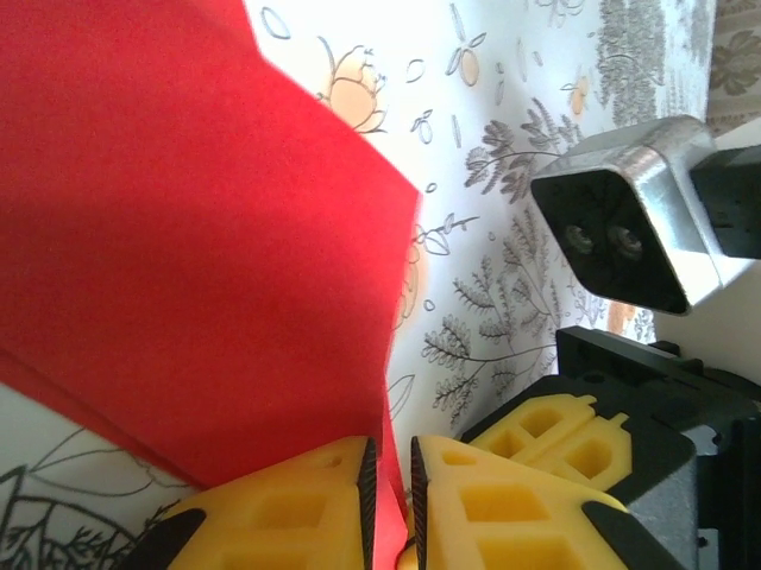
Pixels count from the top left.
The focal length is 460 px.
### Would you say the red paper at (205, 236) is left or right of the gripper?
left

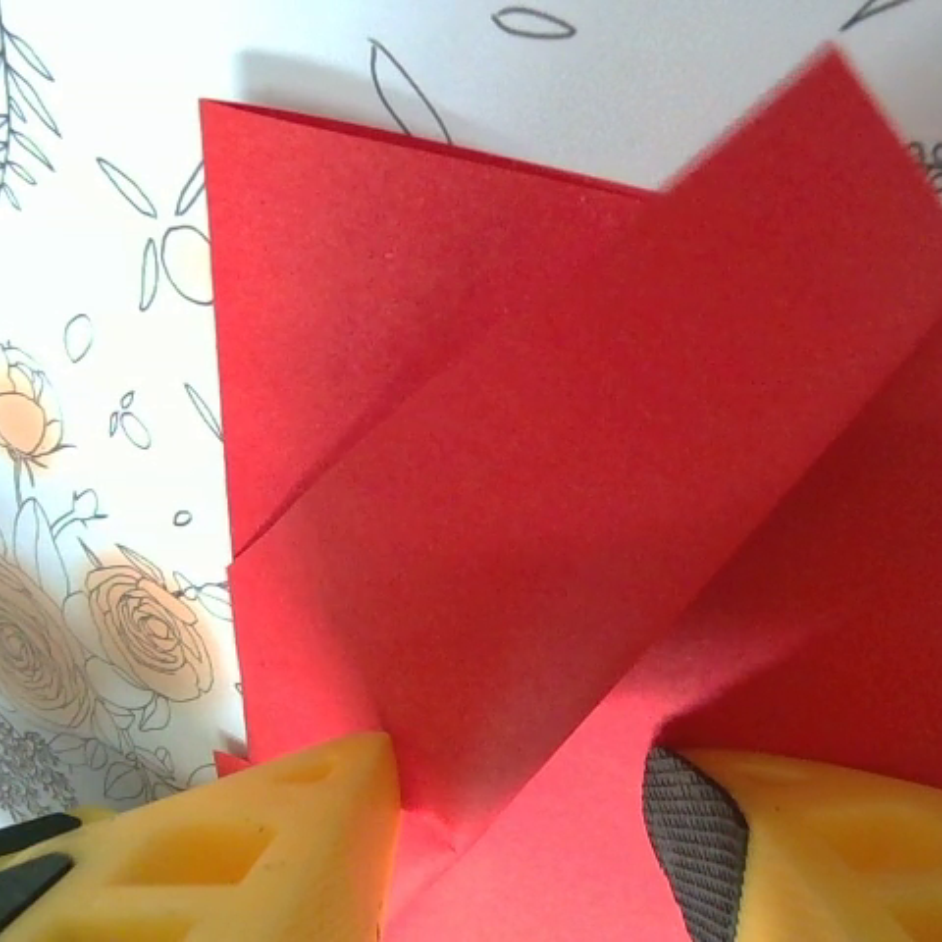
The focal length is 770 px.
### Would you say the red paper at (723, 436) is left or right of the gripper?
right

